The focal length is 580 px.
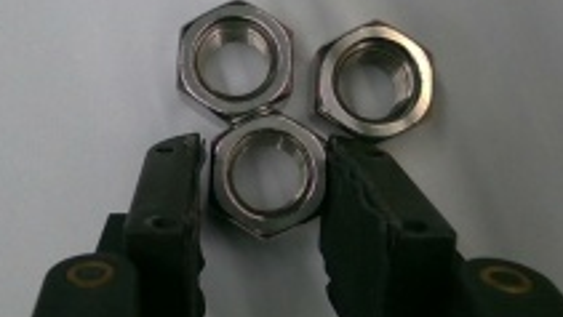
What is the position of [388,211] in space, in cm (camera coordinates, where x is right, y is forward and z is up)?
(1.3, 7.6, -0.7)

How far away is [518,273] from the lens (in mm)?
72

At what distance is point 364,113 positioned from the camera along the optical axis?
119mm

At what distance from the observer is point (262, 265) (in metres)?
0.11

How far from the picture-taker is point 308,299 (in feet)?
0.38

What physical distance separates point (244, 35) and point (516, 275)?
0.07m

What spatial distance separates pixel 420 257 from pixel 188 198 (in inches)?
1.17

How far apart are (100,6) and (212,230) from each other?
0.170ft

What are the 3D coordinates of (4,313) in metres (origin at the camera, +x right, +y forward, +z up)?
(-0.055, 0.109, -0.031)

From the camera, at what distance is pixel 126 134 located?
0.11 m

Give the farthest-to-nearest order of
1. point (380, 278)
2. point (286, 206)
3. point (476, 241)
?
point (476, 241) → point (286, 206) → point (380, 278)

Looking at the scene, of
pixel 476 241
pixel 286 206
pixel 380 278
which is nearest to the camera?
pixel 380 278

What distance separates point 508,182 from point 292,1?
5.6 cm

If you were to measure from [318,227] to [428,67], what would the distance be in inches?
1.45

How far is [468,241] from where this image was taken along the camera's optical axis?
118 millimetres

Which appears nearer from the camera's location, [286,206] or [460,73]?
[286,206]

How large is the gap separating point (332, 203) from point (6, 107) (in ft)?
0.23

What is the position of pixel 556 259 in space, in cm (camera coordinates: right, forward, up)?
(5.2, 11.9, -1.9)

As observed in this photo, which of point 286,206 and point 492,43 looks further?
point 492,43

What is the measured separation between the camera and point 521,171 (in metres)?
0.12

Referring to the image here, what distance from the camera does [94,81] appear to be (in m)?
0.12

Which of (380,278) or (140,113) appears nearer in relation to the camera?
(380,278)

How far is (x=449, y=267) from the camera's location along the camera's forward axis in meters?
0.07
